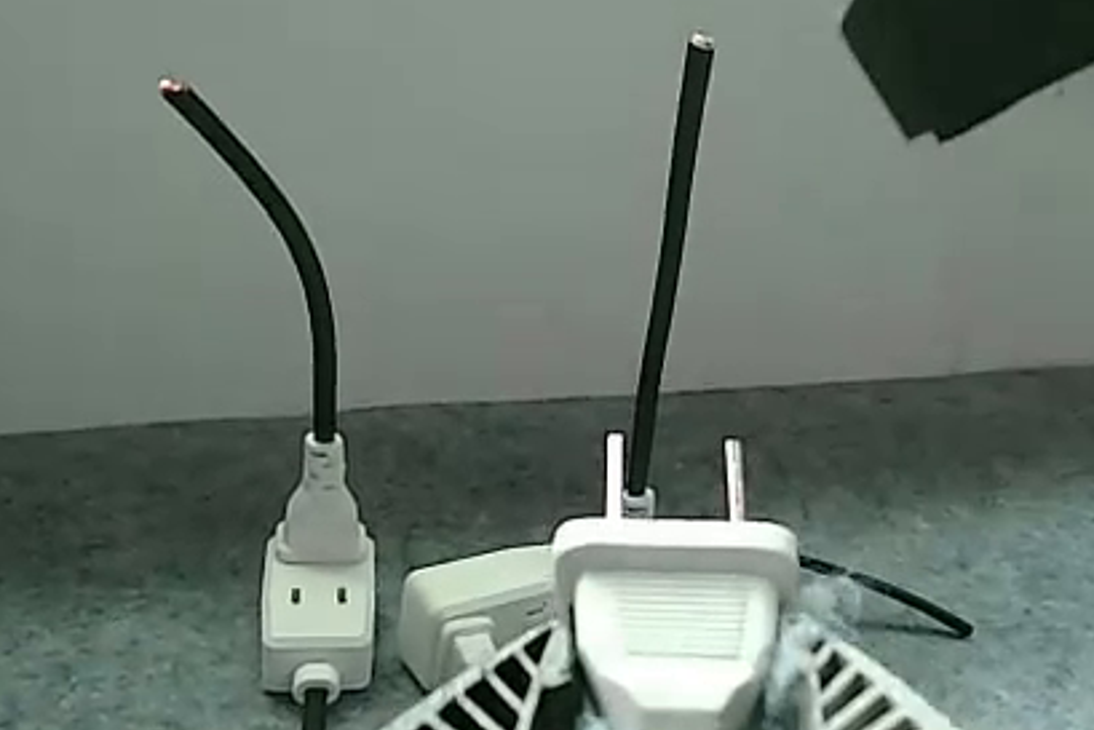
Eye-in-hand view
Tip to tip, the white two-prong plug at 316,565 measures about 6.2 cm.
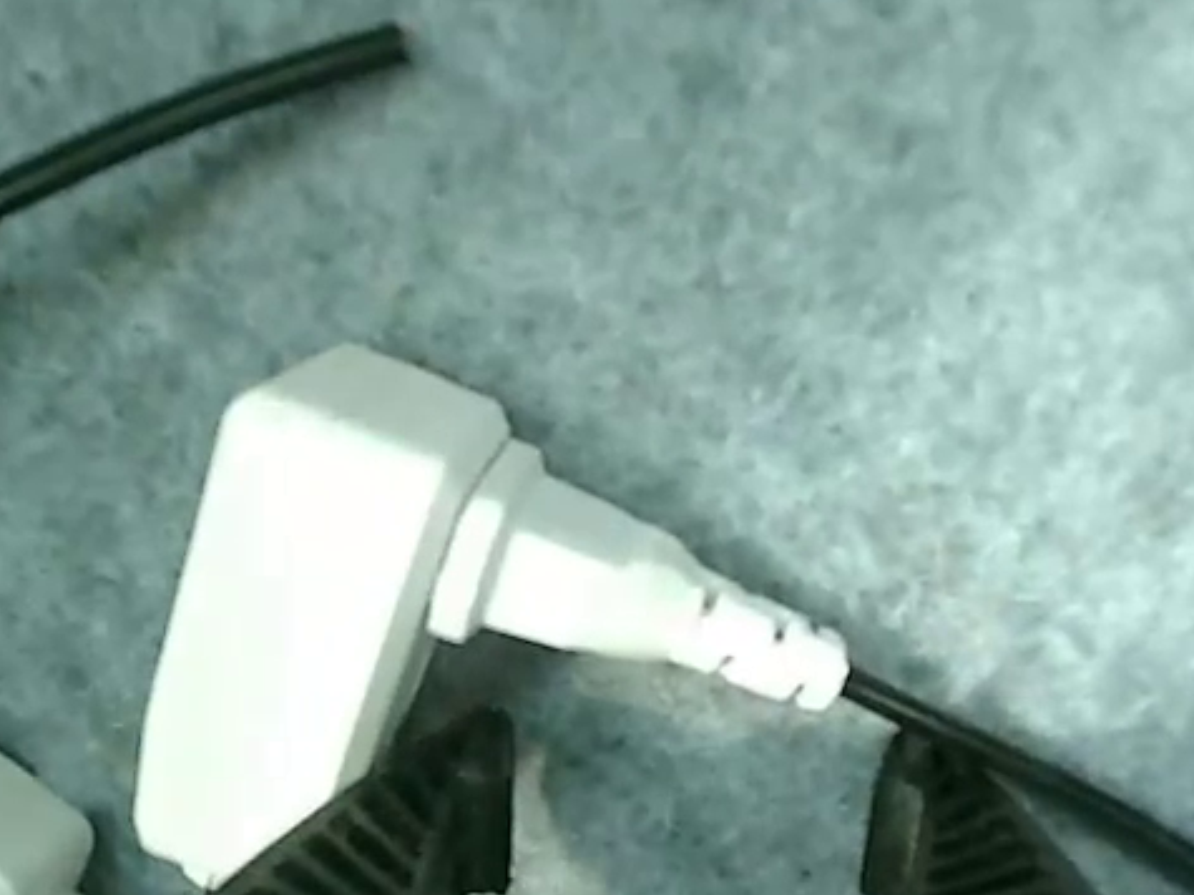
Tip to tip, the white rectangular outlet socket block at 345,471 measures about 5.4 cm.
